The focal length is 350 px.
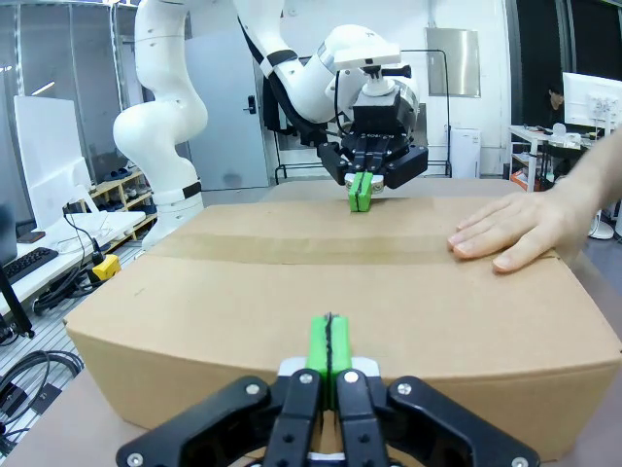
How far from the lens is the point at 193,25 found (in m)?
3.45

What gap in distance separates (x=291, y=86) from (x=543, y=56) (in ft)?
12.75

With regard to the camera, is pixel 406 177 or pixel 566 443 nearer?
pixel 566 443

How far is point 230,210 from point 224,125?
3.68m

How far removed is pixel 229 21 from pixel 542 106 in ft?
12.07

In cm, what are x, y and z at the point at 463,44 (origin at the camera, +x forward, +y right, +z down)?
(311.0, 166.6, -215.7)

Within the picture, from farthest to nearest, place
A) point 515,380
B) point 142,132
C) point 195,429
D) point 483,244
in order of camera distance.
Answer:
point 142,132 → point 483,244 → point 515,380 → point 195,429

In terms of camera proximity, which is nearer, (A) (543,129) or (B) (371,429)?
(B) (371,429)

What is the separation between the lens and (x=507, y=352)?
0.14 meters

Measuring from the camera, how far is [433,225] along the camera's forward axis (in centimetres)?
28.9

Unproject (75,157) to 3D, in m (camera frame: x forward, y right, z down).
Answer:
(1.064, -0.885, -0.316)

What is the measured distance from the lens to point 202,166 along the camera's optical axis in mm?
3974

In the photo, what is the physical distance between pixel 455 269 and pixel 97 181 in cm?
356.6

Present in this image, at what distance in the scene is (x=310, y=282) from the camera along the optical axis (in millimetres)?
224

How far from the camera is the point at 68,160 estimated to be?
0.98 meters

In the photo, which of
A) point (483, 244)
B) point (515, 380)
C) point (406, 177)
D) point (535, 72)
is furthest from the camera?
point (535, 72)

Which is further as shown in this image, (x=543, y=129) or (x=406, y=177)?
(x=543, y=129)

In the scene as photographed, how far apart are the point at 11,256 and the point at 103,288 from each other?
935 millimetres

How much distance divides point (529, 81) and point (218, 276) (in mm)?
4080

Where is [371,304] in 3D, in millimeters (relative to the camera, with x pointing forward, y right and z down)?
(196, 35, 36)

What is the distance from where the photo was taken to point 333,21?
330.0cm

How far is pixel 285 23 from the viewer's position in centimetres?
341.0

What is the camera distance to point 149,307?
0.21 meters
